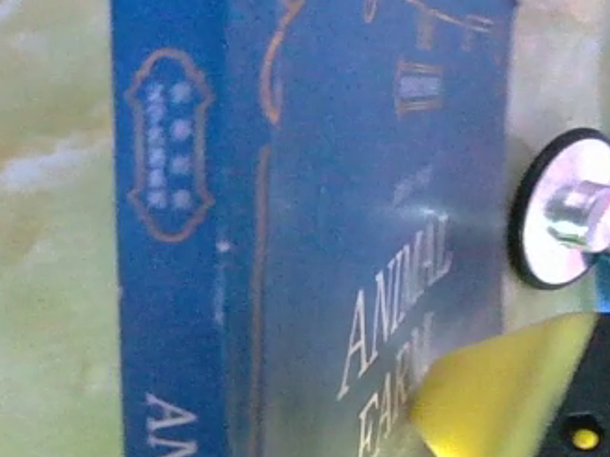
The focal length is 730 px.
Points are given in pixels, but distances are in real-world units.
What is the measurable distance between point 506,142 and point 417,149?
9.6cm

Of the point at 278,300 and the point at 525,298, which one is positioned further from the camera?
the point at 525,298

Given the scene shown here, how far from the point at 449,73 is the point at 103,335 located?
7.5 centimetres

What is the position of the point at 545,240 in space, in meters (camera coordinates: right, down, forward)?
(0.066, 0.004, 0.208)

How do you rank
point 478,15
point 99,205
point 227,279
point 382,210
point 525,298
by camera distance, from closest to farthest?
point 227,279 → point 382,210 → point 99,205 → point 478,15 → point 525,298

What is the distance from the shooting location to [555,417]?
0.111m

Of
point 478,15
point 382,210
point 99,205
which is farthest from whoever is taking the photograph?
point 478,15

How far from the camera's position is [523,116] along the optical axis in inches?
8.24

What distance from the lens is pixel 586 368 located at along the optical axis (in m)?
0.112

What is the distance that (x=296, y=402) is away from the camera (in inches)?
2.87

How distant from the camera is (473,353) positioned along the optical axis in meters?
0.131

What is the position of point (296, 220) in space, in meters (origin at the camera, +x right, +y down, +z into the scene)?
(-0.001, -0.001, 0.069)

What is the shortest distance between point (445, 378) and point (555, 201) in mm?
89

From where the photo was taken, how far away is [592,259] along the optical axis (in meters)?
0.224

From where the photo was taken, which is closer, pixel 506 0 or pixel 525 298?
pixel 506 0

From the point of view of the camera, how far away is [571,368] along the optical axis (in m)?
0.113

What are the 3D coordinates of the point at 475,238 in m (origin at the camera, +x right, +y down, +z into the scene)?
(0.038, 0.003, 0.169)

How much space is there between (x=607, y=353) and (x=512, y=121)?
0.345 feet

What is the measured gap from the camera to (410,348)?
0.405 feet

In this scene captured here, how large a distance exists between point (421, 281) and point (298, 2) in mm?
70

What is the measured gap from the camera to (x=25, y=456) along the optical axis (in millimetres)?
112

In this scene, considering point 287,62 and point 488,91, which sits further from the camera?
point 488,91

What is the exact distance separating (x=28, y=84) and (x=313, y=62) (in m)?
0.061
